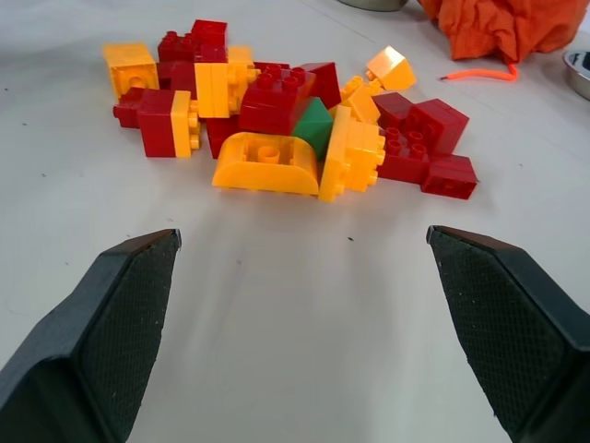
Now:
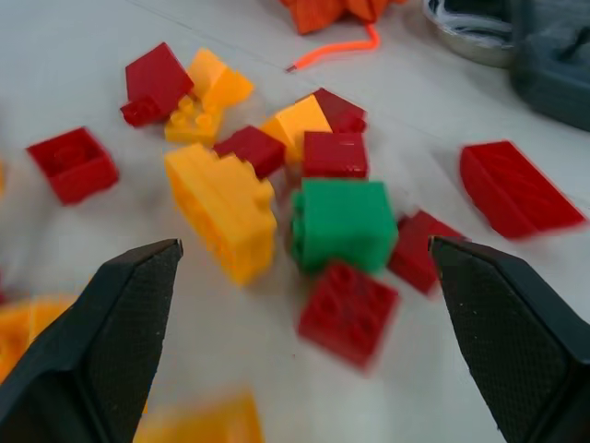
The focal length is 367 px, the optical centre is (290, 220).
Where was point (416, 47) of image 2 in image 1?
[550, 87]
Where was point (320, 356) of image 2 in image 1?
hidden
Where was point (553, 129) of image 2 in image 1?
out of view
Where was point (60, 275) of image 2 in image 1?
hidden
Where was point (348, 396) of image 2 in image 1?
hidden
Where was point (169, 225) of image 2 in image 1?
hidden
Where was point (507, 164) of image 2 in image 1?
out of view
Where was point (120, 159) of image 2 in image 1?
hidden
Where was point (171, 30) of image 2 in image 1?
[356, 37]
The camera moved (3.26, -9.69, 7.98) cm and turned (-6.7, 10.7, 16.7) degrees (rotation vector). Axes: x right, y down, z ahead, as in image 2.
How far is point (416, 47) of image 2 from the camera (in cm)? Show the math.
In image 1: (550, 87)
Lens distortion: small
With the camera's turn undone = (550, 87) rotated by (6.7, -10.7, -16.7) degrees = (419, -6)
Parallax in y = -6 - 47 = -53 px
Pixels from centre = -6 - 220 = -226 px
Depth = (focal length * move down - pixels from centre * move ahead) / parallax = (367 * (-9.69) - (-226) * 7.98) / (-53) = (-3556.23 - (-1803.48)) / (-53) = -1752.75 / (-53) = 33.1 cm
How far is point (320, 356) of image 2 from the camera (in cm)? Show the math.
In image 1: hidden, so can't triangulate
Depth: about 15.1 cm
